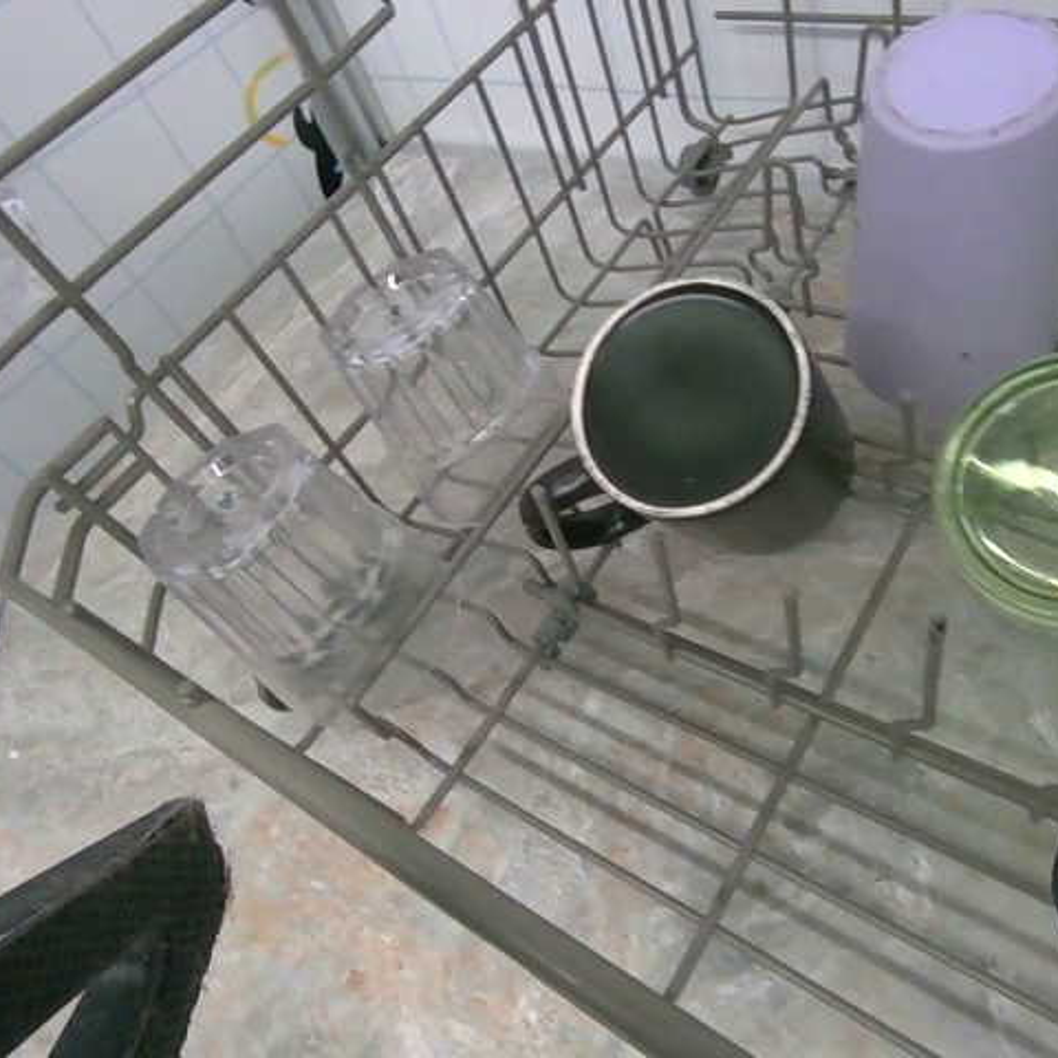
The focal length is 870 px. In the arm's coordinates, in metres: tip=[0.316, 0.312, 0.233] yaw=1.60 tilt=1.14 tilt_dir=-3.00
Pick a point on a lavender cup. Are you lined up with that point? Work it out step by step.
Lavender cup: pixel (964, 199)
Spot straight below the gripper: below the picture
Gap right in the picture ~ 0.086 m
Gap up in the picture ~ 0.207 m
Picture right, in the arm's axes = (cos(yaw), sin(yaw)) = (cos(1.60), sin(1.60)) = (-0.029, 1.000)
Picture up, in the arm's axes = (-sin(yaw), cos(yaw)) = (-1.000, -0.029)
Move = gap right * picture right + gap up * picture up = 0.086 * (-0.029, 1.000) + 0.207 * (-1.000, -0.029) = (-0.209, 0.080) m
Goal = tip + move = (0.316, 0.312) + (-0.209, 0.080) = (0.107, 0.392) m
Length of the move = sqrt((-0.209)**2 + 0.080**2) = 0.224 m
Lined up (within 0.02 m)? 0.224 >= 0.02, so no
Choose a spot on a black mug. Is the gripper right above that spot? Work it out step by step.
Black mug: pixel (693, 408)
Spot straight below the gripper: below the picture
Gap right in the picture ~ -0.004 m
Gap up in the picture ~ 0.169 m
Picture right, in the arm's axes = (cos(yaw), sin(yaw)) = (cos(1.60), sin(1.60)) = (-0.029, 1.000)
Picture up, in the arm's axes = (-sin(yaw), cos(yaw)) = (-1.000, -0.029)
Move = gap right * picture right + gap up * picture up = -0.004 * (-0.029, 1.000) + 0.169 * (-1.000, -0.029) = (-0.169, -0.009) m
Goal = tip + move = (0.316, 0.312) + (-0.169, -0.009) = (0.147, 0.303) m
Length of the move = sqrt((-0.169)**2 + (-0.009)**2) = 0.169 m
Lined up (within 0.02 m)? 0.169 >= 0.02, so no
